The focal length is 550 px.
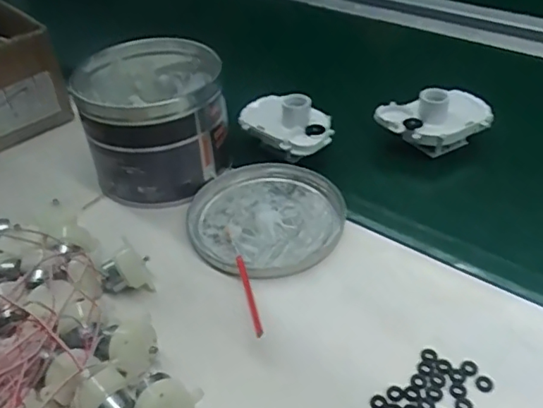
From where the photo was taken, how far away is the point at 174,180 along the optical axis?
0.47m

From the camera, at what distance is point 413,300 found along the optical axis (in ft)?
1.28

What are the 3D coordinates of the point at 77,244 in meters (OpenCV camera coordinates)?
(-0.151, 0.032, 0.426)

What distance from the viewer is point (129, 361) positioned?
345 mm

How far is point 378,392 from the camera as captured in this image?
0.34 meters

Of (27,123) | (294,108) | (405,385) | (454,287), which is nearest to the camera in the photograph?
(405,385)

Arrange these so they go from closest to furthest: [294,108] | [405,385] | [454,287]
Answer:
[405,385] < [454,287] < [294,108]

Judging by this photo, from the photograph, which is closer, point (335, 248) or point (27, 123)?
point (335, 248)

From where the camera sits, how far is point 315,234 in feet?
1.49

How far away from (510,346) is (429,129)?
225 millimetres

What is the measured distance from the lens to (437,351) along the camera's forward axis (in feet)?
1.17

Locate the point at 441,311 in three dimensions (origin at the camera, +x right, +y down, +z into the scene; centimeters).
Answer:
(11.9, 7.5, 38.2)

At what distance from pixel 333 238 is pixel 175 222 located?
13.6 cm

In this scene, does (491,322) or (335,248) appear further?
(335,248)

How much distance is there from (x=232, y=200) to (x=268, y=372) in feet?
0.58

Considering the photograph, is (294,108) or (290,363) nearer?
(290,363)

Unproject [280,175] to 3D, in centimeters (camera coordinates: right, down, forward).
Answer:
(0.8, -2.6, 50.6)

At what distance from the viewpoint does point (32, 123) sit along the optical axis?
571 mm

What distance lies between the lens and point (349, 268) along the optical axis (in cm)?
41.8

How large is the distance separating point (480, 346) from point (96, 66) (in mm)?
397

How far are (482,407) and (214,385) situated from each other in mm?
163

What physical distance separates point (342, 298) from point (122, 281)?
162 millimetres

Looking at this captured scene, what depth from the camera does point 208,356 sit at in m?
0.36
